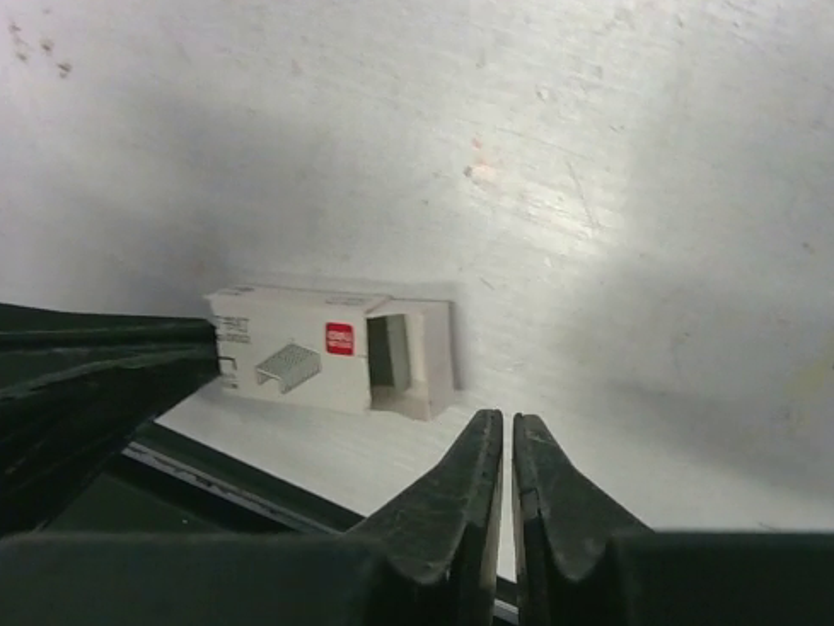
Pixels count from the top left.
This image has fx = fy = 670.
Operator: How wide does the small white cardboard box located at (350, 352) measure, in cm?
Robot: 3.1 cm
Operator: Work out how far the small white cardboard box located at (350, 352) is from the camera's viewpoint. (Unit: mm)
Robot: 177 mm
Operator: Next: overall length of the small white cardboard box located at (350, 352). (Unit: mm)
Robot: 67 mm
